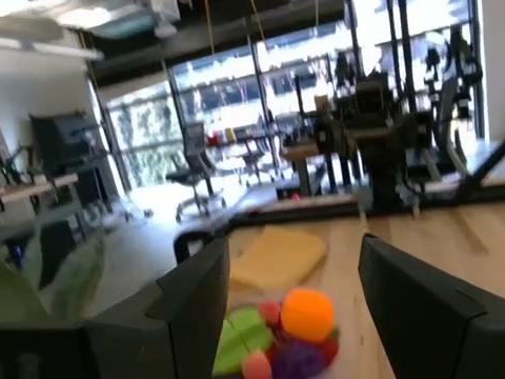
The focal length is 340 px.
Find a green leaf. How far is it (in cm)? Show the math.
Location: (80, 272)
Edges: (61, 265), (99, 281)
Span in the image = √((99 − 61)² + (281 − 265)²) = 41 px
True span ≈ 3.0 cm
Depth = focal length × true span / span in the image = 340 × 3.0 / 41 = 24.9 cm
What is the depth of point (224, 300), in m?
0.10
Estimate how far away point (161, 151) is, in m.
5.28
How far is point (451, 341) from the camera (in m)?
0.06
